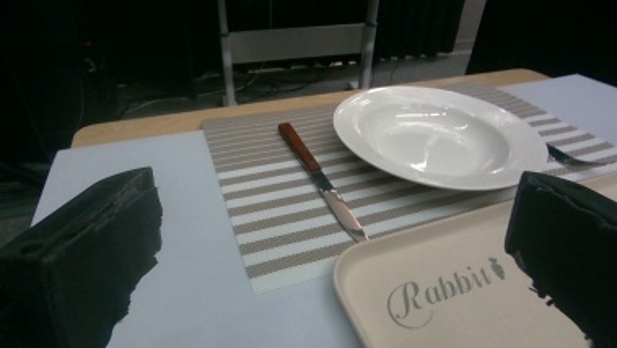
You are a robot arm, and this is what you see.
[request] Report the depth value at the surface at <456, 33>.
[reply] approx. 257.7 centimetres
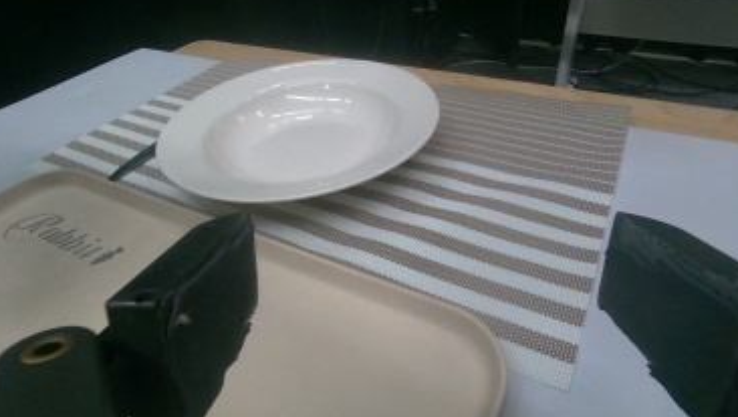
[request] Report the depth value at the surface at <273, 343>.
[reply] approx. 22.3 centimetres
